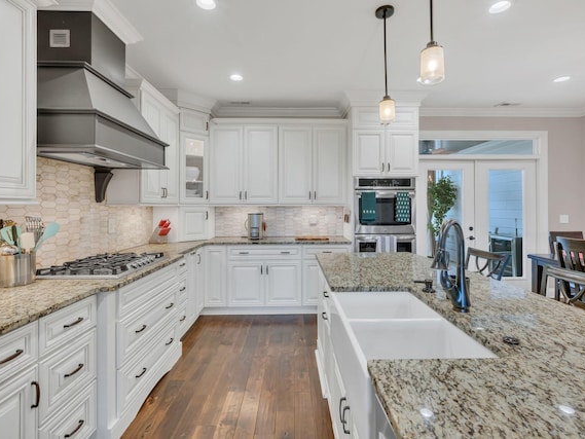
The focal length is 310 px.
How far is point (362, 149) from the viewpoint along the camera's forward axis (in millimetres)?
3855

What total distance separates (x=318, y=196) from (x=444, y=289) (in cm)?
295

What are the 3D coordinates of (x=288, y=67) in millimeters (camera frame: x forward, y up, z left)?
(3100, 1517, 38)

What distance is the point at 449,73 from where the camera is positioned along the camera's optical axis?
3194 mm

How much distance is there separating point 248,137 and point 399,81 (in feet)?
6.40

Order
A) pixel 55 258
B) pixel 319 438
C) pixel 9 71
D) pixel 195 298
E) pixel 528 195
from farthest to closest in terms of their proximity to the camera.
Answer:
1. pixel 528 195
2. pixel 195 298
3. pixel 55 258
4. pixel 319 438
5. pixel 9 71

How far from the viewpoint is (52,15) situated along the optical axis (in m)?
2.06

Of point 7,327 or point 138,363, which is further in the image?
point 138,363

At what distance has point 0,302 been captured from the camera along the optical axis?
56.9 inches

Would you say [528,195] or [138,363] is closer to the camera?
[138,363]

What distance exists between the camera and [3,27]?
1494 millimetres

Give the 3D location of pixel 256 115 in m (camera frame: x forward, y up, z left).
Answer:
(4.36, 1.45, 0.50)

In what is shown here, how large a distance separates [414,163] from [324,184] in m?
1.16

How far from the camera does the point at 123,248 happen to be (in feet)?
10.4

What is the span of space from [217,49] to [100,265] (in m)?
2.03

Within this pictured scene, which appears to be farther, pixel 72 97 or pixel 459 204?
pixel 459 204

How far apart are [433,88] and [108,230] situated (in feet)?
12.5

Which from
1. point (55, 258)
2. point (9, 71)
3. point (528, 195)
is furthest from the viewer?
point (528, 195)

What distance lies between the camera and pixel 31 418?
1322 mm

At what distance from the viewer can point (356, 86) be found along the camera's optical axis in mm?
3589

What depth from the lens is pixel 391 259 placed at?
2397mm

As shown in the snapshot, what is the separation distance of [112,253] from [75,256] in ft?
1.24

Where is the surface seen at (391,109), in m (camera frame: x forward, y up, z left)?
(2.20, 0.79, -0.71)
